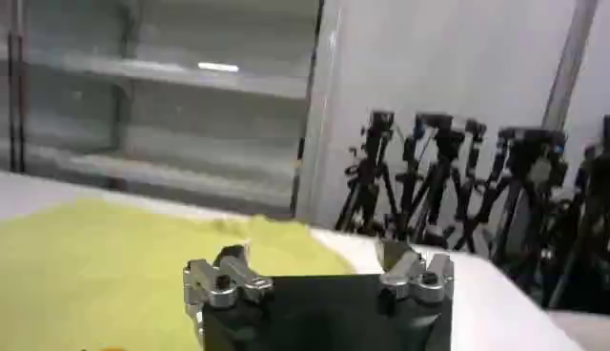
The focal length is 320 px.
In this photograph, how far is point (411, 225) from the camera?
118.9 centimetres

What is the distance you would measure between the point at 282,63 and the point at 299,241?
107.2 centimetres

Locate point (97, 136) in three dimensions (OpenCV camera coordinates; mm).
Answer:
(-954, -202, 1413)

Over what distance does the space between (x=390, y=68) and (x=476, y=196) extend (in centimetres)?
70.9

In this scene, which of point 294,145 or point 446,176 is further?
point 294,145

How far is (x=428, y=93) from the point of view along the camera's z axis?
1.491m

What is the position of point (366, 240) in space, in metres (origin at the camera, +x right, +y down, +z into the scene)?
(0.106, 0.108, 0.579)

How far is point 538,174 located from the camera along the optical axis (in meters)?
1.110

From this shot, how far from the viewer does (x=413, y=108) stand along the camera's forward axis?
150.3 centimetres

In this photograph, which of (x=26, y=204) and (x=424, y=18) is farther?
(x=424, y=18)

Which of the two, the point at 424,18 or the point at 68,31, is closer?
the point at 68,31

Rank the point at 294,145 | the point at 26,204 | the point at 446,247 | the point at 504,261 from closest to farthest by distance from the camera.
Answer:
the point at 26,204, the point at 504,261, the point at 446,247, the point at 294,145

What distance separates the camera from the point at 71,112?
4.325 feet

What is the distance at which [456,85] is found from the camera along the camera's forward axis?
147.8 centimetres

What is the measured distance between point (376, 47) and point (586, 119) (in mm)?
1026

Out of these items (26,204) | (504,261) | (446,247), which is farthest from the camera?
(446,247)

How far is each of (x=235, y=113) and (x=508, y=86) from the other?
1.273 m

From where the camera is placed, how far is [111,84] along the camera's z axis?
4.647ft

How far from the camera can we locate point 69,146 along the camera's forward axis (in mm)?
1315

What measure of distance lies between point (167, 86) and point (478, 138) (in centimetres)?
135.6

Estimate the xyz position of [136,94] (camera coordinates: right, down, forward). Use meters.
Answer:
(-0.808, -0.406, 1.473)

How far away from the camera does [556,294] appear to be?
3.519 ft

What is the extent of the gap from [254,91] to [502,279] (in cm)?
87.9
